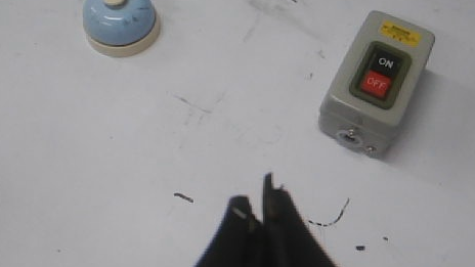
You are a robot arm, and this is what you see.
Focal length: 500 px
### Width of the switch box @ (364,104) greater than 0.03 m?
yep

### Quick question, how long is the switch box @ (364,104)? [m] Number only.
0.107

